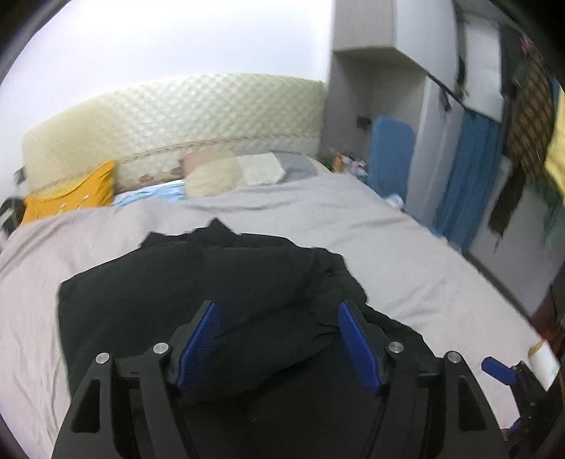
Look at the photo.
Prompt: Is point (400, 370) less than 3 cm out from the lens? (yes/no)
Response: no

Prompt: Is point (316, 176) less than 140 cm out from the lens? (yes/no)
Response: yes

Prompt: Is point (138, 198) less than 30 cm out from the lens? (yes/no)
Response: no

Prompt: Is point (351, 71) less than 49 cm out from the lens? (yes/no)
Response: no

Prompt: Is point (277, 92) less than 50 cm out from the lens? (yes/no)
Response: no

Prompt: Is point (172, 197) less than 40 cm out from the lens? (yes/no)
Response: no

